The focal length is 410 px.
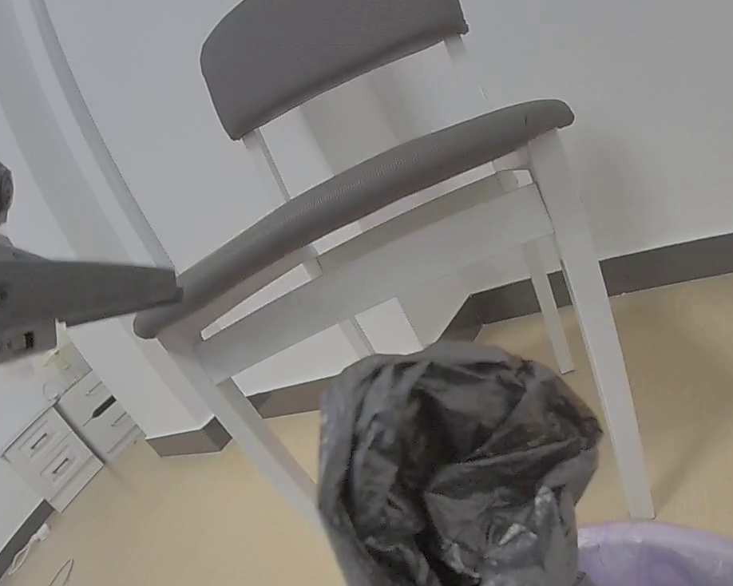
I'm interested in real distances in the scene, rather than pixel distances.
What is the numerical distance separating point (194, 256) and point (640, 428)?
1075mm

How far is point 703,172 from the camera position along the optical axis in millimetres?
664

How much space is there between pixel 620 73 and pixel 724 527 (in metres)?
0.806

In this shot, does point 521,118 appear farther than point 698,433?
No

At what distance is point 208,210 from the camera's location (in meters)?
1.009

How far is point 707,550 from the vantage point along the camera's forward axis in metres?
0.112

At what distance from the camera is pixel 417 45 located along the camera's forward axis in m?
0.582

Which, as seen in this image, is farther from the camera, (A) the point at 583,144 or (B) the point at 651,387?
(A) the point at 583,144

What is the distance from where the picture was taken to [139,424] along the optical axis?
1.529 meters

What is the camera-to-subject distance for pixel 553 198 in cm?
27.4

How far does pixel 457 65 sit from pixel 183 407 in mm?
1179

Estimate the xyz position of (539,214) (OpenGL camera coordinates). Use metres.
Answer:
(0.119, 0.060, -0.283)

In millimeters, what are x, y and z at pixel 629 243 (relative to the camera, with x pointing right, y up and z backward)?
(559, 136, -803)

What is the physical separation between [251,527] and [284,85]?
79.3 cm

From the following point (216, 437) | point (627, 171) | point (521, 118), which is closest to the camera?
point (521, 118)

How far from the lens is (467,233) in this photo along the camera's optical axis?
297 mm

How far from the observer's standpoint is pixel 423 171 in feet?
0.882

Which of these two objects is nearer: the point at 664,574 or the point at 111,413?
the point at 664,574

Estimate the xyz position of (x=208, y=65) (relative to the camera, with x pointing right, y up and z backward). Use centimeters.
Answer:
(-25.8, 35.9, -64.7)

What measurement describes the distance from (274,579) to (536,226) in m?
0.668

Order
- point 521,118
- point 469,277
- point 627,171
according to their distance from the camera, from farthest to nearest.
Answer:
point 469,277 > point 627,171 > point 521,118

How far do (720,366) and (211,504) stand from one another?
116.1 centimetres

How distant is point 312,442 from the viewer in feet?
3.201
